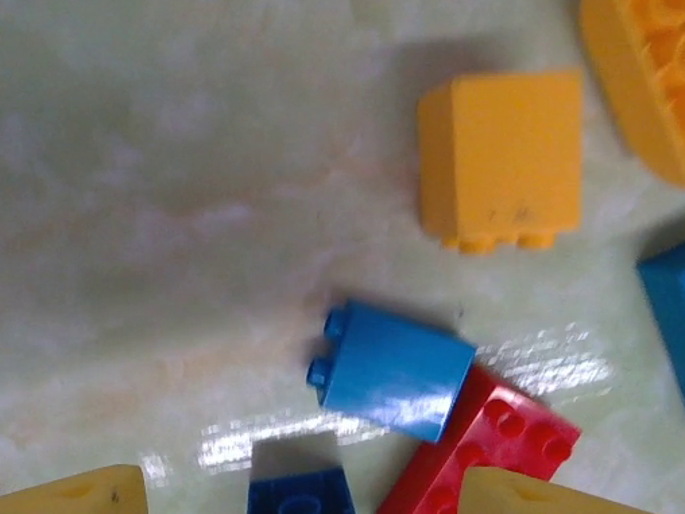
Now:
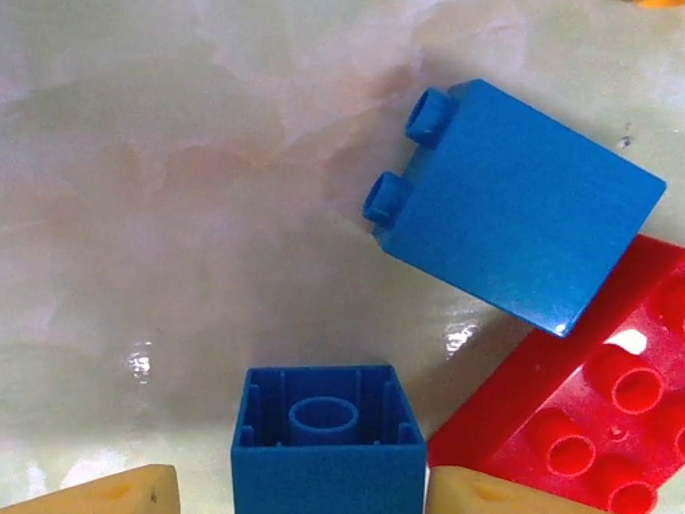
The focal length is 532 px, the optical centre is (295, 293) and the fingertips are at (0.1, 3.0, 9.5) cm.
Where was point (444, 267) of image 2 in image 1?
[361, 410]
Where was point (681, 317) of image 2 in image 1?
[496, 426]
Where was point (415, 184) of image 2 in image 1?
[334, 362]
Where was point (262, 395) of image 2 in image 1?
[260, 500]
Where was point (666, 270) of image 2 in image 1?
[486, 398]
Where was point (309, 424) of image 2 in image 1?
out of view
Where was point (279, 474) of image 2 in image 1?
out of view
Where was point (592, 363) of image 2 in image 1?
[455, 457]
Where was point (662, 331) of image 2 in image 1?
[492, 432]
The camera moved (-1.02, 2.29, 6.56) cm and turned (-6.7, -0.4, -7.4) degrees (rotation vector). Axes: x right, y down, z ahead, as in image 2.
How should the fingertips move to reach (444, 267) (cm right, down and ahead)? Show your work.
In image 1: (361, 410)
Lens distortion: small
Corrected for the turn = (361, 410) rotated by (6.7, 0.4, 7.4) degrees = (352, 354)
Shift in x = 352 - 444 = -92 px
Pixels from centre = 352 - 295 = 57 px
Depth = (focal length * move right - pixels from centre * move ahead) / shift = (532 * (-1.02) - 57 * 6.56) / (-92) = (-542.64 - 373.92) / (-92) = -916.56 / (-92) = 10.0 cm
Right of the camera = (x - centre x) * depth / focal length = (444 - 295) * 10.0 / 532 = 2.8 cm
Down from the camera = (y - centre y) * depth / focal length = (267 - 293) * 10.0 / 532 = -0.5 cm
From the fingertips = (right, down, depth) - fingertips = (2.8, -0.5, 10.0) - (0.1, 3.0, 9.5) = (2.7, -3.5, 0.5) cm
Is that point where the fingertips would close? no
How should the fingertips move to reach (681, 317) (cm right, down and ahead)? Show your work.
In image 1: (496, 426)
Lens distortion: small
Corrected for the turn = (496, 426) rotated by (6.7, 0.4, 7.4) degrees = (481, 386)
Shift in x = 481 - 681 = -200 px
Pixels from centre = 481 - 295 = 186 px
Depth = (focal length * move right - pixels from centre * move ahead) / shift = (532 * (-1.02) - 186 * 6.56) / (-200) = (-542.64 - 1220.16) / (-200) = -1762.8 / (-200) = 8.8 cm
Right of the camera = (x - centre x) * depth / focal length = (681 - 295) * 8.8 / 532 = 6.4 cm
Down from the camera = (y - centre y) * depth / focal length = (317 - 293) * 8.8 / 532 = 0.4 cm
From the fingertips = (right, down, depth) - fingertips = (6.4, 0.4, 8.8) - (0.1, 3.0, 9.5) = (6.3, -2.6, -0.7) cm
Is that point where the fingertips would close? no
